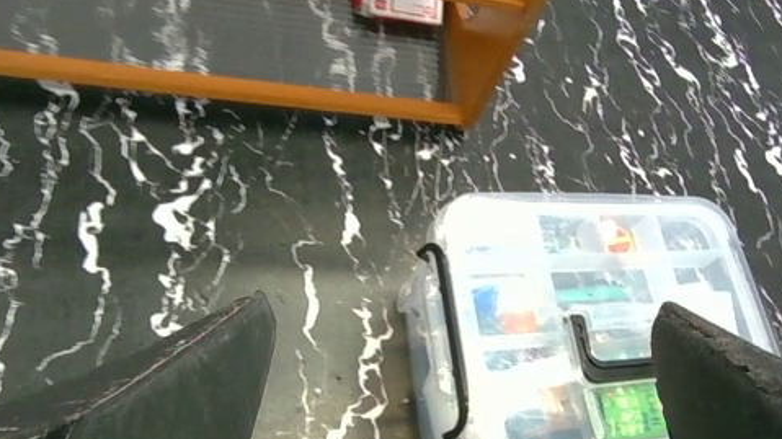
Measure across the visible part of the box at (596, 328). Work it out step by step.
True size ≈ 24.3 cm
Opposite edges: (411, 351), (761, 309)
Size in the image = √((761 - 411)² + (351 - 309)²) = 353 px
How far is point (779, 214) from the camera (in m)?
0.66
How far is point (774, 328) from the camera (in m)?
0.59
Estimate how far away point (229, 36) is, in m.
0.54
